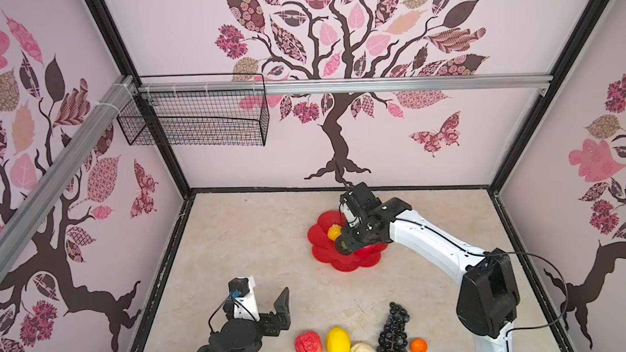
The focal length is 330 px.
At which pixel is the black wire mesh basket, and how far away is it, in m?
(190, 108), 0.952 m
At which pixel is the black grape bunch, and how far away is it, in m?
(392, 342), 0.841 m
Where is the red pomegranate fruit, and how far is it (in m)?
(309, 345), 0.807 m
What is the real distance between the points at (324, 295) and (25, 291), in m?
0.669
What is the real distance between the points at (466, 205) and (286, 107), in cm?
72.4
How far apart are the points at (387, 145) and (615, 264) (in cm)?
71.0
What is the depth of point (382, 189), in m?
1.260
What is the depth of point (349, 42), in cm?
87.8
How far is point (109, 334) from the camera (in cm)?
85.1
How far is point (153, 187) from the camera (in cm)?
106.5
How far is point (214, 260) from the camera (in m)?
1.049
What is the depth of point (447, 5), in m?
0.809
